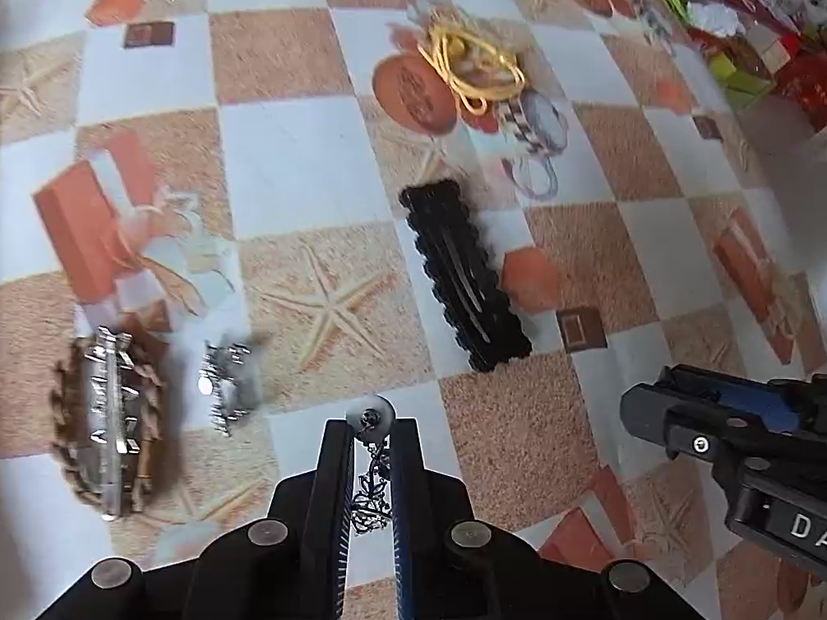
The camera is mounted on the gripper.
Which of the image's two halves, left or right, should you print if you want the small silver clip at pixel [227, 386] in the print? Left.
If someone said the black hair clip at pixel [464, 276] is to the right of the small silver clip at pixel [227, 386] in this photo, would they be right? Yes.
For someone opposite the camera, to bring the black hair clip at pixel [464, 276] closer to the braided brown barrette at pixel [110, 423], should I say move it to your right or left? Right.
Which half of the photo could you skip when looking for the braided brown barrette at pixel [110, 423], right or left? Right.
